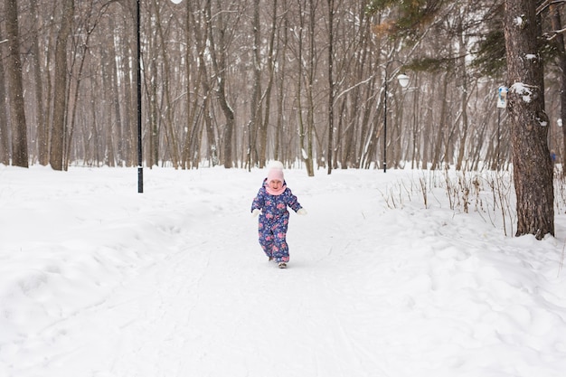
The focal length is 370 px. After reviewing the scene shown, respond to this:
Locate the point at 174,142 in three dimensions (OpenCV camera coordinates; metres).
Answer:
(-5.73, -2.42, 19.25)

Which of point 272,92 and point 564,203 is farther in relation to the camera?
point 272,92

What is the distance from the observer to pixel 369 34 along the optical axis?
63.9ft

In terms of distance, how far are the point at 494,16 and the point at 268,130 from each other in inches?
1459

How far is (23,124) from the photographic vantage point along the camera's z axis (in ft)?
40.7

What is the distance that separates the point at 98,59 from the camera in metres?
25.8

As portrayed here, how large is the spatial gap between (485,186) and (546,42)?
15.9 ft

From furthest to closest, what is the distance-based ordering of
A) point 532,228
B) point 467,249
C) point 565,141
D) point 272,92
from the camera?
point 272,92 > point 565,141 > point 532,228 > point 467,249

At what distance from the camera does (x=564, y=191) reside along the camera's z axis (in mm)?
9211

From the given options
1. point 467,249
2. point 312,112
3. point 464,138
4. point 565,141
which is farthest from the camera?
point 464,138

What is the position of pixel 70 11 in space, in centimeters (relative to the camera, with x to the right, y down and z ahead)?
(-779, -648, 1339)

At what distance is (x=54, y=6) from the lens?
14438 millimetres

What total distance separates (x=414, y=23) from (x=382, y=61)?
1588 cm

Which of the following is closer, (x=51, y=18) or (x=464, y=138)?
(x=51, y=18)

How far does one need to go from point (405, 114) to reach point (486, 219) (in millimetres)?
33282

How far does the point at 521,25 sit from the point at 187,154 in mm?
16411

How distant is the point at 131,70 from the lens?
2469 centimetres

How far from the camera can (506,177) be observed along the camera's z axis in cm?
1276

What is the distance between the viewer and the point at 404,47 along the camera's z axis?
9.91 meters

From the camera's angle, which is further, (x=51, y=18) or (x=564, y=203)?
(x=51, y=18)

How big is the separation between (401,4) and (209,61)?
18.8 meters

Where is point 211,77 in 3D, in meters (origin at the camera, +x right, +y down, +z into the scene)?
(-4.18, -6.47, 21.28)

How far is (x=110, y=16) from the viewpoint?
20.9 meters
